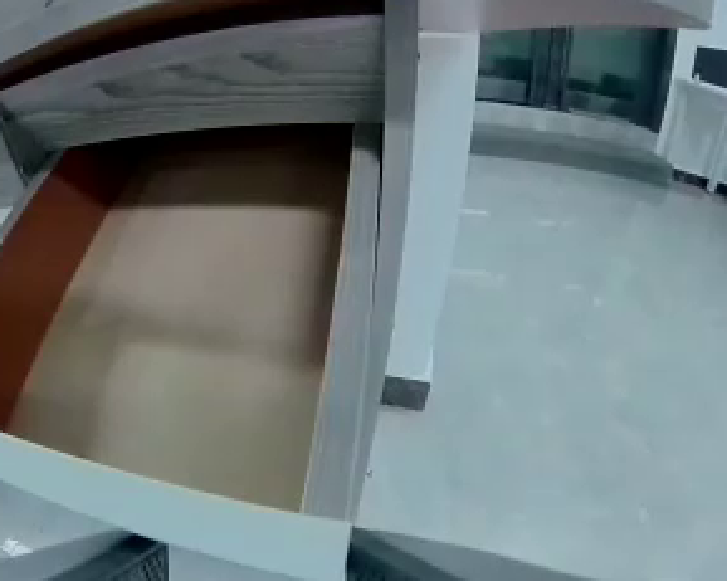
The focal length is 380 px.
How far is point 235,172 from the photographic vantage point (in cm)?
23.5

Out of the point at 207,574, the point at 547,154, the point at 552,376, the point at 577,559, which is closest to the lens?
the point at 207,574

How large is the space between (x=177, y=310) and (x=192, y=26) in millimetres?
130

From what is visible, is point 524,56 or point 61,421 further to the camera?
point 524,56

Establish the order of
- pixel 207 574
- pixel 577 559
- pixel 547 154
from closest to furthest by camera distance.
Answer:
pixel 207 574 → pixel 577 559 → pixel 547 154

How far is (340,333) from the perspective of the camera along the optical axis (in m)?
0.11

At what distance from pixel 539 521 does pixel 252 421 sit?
2.359ft

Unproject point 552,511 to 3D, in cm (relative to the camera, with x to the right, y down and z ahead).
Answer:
(38.0, 39.7, 65.2)

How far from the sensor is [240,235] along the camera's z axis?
203 mm

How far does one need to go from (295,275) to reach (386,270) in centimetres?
4.6

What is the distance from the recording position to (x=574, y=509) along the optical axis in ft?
2.16

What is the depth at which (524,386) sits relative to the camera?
0.91 m

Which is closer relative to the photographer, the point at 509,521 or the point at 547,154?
the point at 509,521

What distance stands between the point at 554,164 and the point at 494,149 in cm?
39.3

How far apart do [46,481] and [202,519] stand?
4.8cm

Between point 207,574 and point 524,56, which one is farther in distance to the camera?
point 524,56

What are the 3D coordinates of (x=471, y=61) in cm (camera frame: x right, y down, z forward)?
(15.2, -29.8, 48.9)

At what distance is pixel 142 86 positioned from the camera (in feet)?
0.48

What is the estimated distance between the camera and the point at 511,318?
44.04 inches

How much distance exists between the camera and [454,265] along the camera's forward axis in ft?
4.34

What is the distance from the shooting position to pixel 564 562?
1.885 feet

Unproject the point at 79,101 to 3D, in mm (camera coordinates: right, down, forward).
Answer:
(-133, -101, 149)

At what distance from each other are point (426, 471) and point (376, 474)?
0.324ft
